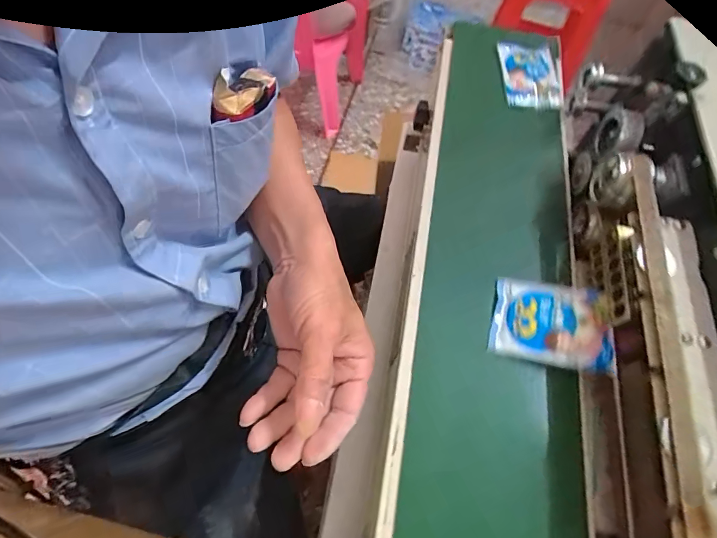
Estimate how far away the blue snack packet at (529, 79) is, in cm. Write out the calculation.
Opposite edges: (540, 46), (540, 109)
Physical size: about 7.7 cm
Apparent size = 109 - 46 = 63 px
Focal length: about 410 px
Depth = focal length * physical size / apparent size = 410 * 7.7 / 63 = 50.1 cm
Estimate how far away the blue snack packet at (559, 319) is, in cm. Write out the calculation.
Opposite edges: (490, 318), (612, 334)
Physical size: about 10.5 cm
Apparent size = sqrt((612 - 490)^2 + (334 - 318)^2) = 123 px
Depth = focal length * physical size / apparent size = 410 * 10.5 / 123 = 35.0 cm
